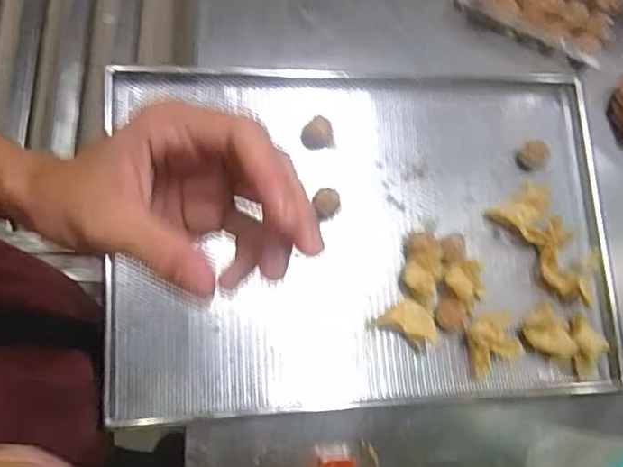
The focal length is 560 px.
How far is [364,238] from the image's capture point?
71.0cm

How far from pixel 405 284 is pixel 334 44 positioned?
34.3 cm

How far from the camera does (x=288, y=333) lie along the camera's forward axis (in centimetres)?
68.0

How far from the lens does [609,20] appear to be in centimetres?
73.5

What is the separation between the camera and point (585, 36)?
0.744 m

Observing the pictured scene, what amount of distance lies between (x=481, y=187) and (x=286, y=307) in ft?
0.978

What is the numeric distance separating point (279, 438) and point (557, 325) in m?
0.366

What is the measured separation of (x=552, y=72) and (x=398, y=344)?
42.6 centimetres

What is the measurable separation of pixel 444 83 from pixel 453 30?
78mm

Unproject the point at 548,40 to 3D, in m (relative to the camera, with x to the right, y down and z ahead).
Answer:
(0.324, -0.264, 0.755)

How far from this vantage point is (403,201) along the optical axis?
714 mm

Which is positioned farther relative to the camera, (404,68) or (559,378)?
(404,68)

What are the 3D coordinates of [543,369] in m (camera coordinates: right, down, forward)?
(0.283, 0.166, 0.674)

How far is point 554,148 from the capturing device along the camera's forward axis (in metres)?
0.735

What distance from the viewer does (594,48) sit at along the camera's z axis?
29.29 inches

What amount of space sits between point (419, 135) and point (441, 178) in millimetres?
64

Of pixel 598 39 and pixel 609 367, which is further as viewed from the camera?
pixel 598 39

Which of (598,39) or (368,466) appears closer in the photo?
(368,466)

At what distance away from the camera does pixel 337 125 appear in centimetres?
72.4

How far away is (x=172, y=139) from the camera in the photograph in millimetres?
253

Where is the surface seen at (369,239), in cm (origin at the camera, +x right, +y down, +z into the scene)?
(7.4, 0.8, 70.9)
